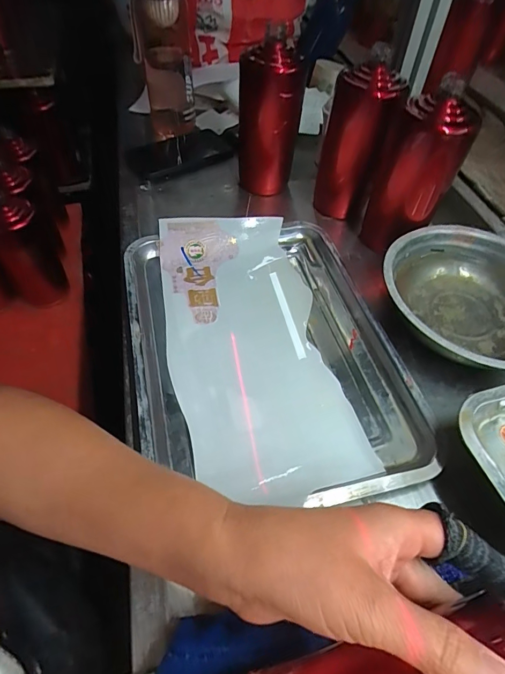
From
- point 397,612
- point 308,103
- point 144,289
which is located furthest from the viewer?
point 308,103

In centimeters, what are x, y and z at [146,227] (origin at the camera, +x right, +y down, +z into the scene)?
(-13.5, -14.0, 49.5)

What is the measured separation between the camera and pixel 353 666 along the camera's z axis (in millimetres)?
176

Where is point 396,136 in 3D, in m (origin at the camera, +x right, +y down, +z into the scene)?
(0.170, -0.236, 0.456)

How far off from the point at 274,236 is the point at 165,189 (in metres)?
0.208

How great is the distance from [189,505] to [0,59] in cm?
101.9

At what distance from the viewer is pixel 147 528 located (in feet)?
0.623

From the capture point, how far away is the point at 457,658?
14.9 cm

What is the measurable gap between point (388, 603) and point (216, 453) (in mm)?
204

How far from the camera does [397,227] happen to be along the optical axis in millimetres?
496

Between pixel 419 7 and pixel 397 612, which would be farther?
pixel 419 7

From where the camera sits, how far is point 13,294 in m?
0.665

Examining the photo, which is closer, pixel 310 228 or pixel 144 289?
pixel 144 289

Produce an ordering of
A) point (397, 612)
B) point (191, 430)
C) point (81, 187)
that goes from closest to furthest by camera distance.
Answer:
1. point (397, 612)
2. point (191, 430)
3. point (81, 187)

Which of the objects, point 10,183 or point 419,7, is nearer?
point 419,7

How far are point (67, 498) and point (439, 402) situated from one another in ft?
1.103

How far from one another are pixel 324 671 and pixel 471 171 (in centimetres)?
66.8

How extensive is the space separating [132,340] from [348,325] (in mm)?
231

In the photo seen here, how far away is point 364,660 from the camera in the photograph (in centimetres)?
17.7

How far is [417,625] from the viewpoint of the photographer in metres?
0.150

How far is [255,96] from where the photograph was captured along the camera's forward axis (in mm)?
517

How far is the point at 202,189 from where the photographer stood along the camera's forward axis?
0.612m

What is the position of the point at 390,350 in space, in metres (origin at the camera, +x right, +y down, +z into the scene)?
(0.141, 0.013, 0.398)
